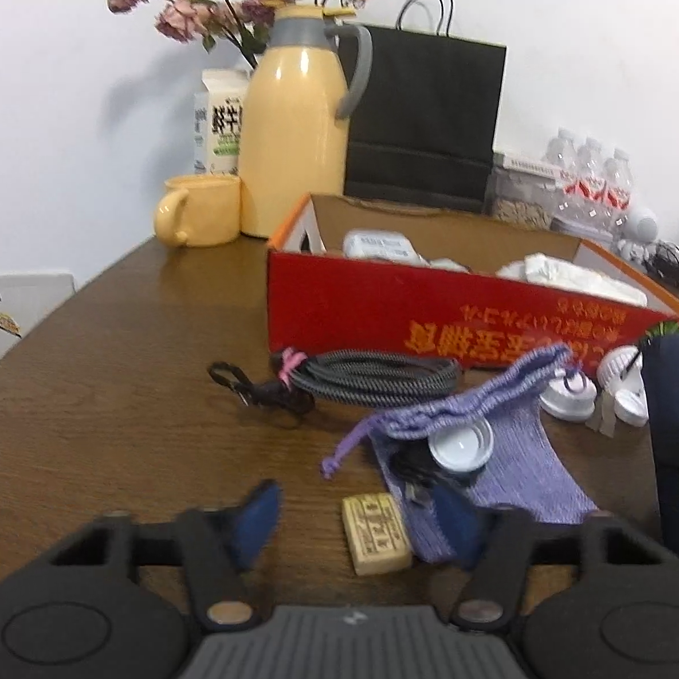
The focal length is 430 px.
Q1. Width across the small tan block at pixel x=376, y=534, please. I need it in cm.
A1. Approximately 2.3cm.

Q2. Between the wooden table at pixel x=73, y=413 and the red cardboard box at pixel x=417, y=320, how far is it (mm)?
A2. Approximately 214mm.

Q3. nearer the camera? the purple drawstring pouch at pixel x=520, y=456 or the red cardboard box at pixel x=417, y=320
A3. The purple drawstring pouch.

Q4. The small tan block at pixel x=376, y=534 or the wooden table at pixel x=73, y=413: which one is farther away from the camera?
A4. The wooden table.

